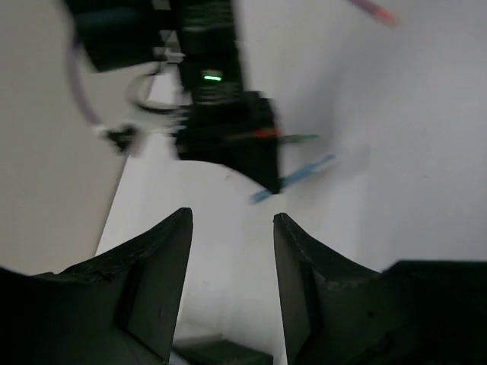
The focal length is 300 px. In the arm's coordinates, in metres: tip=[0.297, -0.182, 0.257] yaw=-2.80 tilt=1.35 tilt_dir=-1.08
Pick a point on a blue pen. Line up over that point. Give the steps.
Blue pen: pixel (293, 176)
Going straight down, the gripper lands at: (362, 275)
Error right in the picture ≈ -0.041 m
Error up in the picture ≈ 0.103 m
Picture right, in the arm's axes = (cos(yaw), sin(yaw)) = (cos(-2.80), sin(-2.80)) = (-0.942, -0.335)
Picture up, in the arm's axes = (-sin(yaw), cos(yaw)) = (0.335, -0.942)
Move = error right * picture right + error up * picture up = -0.041 * (-0.942, -0.335) + 0.103 * (0.335, -0.942) = (0.073, -0.083) m
Goal = tip + move = (0.297, -0.182) + (0.073, -0.083) = (0.370, -0.265) m
Distance to move = sqrt(0.073^2 + (-0.083)^2) = 0.111 m
Already lined up (within 0.02 m)? 0.111 >= 0.02, so no
